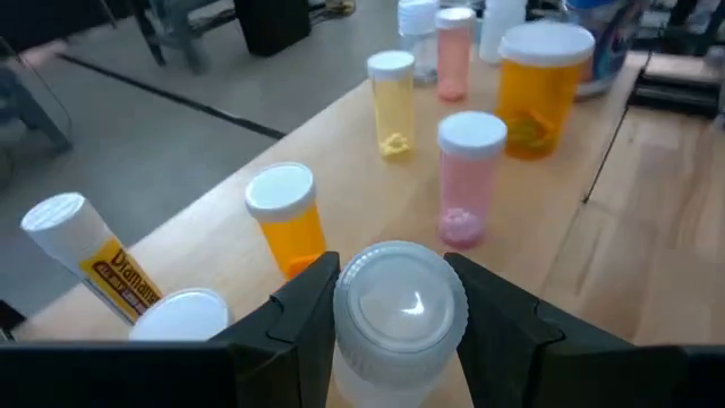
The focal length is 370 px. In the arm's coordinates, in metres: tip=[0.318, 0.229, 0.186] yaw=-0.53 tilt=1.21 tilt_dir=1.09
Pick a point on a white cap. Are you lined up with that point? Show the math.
White cap: pixel (542, 43)
Where the gripper would land if lowered straight down: (408, 359)
Gap right in the picture ≈ 0.087 m
Gap up in the picture ≈ 0.134 m
Picture right, in the arm's axes = (cos(yaw), sin(yaw)) = (cos(-0.53), sin(-0.53)) = (0.863, -0.506)
Picture up, in the arm's axes = (-sin(yaw), cos(yaw)) = (0.506, 0.863)
Move = gap right * picture right + gap up * picture up = 0.087 * (0.863, -0.506) + 0.134 * (0.506, 0.863) = (0.143, 0.072) m
New position = tip + move = (0.318, 0.229) + (0.143, 0.072) = (0.461, 0.301) m
Length of the move = sqrt(0.143^2 + 0.072^2) = 0.160 m
Lined up (within 0.02 m)? 0.160 >= 0.02, so no
